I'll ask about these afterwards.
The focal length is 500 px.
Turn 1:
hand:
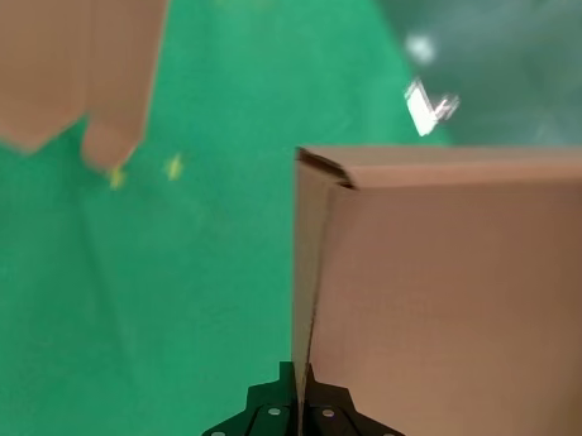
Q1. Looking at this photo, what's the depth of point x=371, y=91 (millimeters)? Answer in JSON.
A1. {"estimate_mm": 571}

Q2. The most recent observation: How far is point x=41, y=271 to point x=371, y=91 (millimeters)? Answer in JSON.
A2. {"estimate_mm": 394}

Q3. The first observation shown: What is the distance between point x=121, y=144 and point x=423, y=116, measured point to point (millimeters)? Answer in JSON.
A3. {"estimate_mm": 356}

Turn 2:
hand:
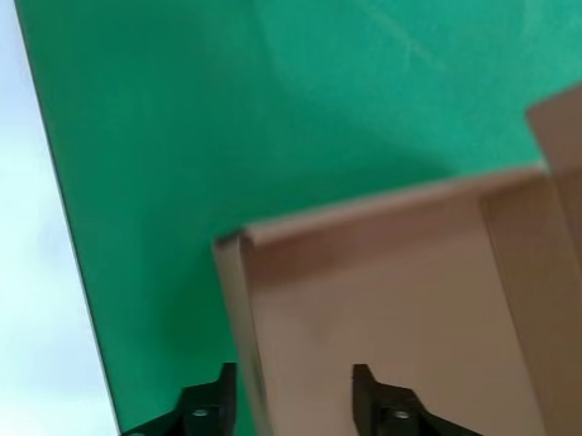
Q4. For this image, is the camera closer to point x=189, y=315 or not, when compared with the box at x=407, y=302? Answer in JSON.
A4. {"estimate": true}

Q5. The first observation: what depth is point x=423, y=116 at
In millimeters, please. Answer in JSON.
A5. {"estimate_mm": 592}

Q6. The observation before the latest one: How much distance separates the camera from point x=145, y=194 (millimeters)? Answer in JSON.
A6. {"estimate_mm": 412}

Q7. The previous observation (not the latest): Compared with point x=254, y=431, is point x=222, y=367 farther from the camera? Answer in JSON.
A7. {"estimate": true}

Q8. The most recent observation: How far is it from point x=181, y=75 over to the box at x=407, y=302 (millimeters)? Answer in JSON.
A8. {"estimate_mm": 167}

